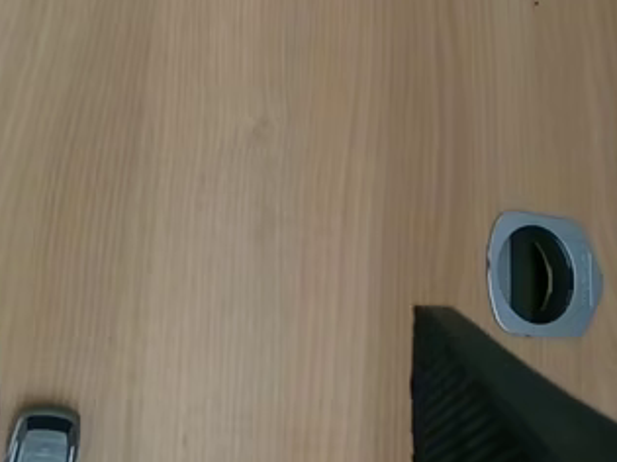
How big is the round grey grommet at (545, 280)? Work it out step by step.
Real size ≈ 6.7 cm
Edges: (545, 216), (545, 335)
Size in pixels = 335 − 216 = 119 px
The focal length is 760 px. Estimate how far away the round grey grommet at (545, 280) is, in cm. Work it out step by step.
Depth = focal length × real size / size in pixels = 760 × 6.7 / 119 = 42.8 cm
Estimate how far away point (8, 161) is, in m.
0.331
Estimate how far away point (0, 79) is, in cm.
33.8
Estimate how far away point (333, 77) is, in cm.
40.8
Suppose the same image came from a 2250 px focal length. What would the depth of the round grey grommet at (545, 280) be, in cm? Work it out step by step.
Depth = focal length × real size / size in pixels = 2250 × 6.7 / 119 = 126.7 cm
